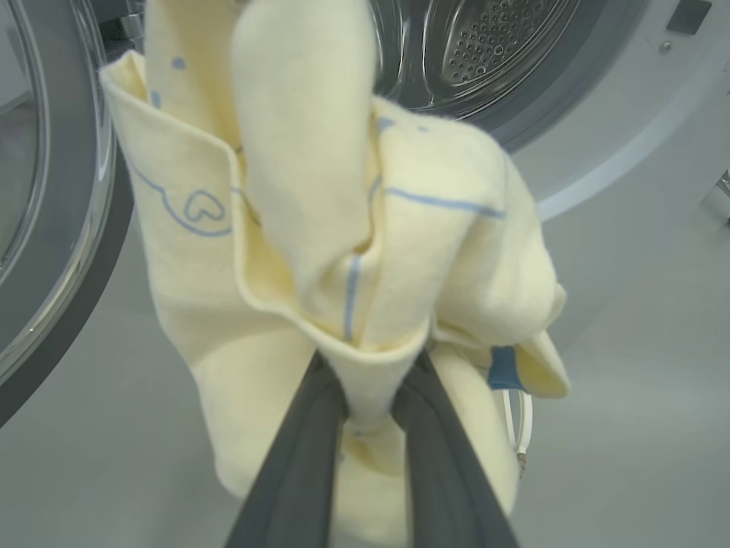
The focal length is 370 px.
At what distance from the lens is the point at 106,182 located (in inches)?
7.83

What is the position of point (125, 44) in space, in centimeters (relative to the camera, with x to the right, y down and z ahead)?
(-17.5, -16.8, 26.4)

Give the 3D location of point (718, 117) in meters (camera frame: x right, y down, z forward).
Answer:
(0.268, -0.119, 0.267)

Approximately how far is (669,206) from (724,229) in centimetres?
82.3

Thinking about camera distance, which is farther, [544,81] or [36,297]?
[544,81]

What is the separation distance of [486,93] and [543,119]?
55mm

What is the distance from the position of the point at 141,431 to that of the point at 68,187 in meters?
0.39

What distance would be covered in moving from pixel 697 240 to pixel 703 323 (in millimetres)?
279

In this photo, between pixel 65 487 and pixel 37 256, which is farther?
pixel 65 487

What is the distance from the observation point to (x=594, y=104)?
0.29 meters

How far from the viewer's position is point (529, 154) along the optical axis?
0.33 metres

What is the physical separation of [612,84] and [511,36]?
88 mm

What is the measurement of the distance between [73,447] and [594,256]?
0.65m

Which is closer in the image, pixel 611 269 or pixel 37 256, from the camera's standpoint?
pixel 37 256

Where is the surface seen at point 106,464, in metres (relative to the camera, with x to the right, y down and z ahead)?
(-0.314, 0.231, 0.452)

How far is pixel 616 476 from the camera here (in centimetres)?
48.3

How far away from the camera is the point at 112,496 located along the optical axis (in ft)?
1.41

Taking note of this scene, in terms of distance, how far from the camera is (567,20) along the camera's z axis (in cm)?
26.2

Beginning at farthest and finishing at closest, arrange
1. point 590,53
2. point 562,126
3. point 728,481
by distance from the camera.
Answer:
point 728,481 → point 562,126 → point 590,53

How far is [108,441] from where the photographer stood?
0.47m

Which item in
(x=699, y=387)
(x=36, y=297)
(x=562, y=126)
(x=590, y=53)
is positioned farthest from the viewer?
(x=699, y=387)

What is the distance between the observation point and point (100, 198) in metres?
0.20

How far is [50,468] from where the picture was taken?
44.5cm
